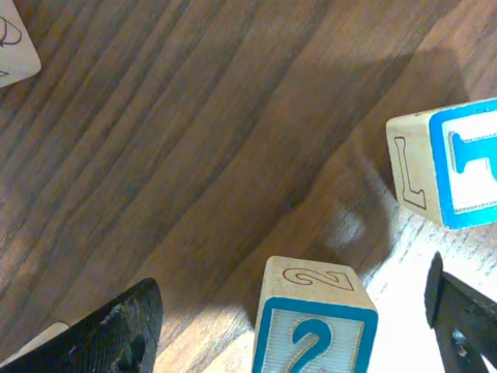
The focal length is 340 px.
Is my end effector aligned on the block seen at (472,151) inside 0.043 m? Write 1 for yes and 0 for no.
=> 0
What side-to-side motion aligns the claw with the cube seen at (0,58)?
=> 0.076 m left
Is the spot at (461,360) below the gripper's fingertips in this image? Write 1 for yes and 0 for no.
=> 1
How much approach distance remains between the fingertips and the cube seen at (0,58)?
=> about 0.021 m
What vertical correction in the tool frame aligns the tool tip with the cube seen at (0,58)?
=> 0.065 m up
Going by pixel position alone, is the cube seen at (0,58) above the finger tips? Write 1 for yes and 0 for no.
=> 1
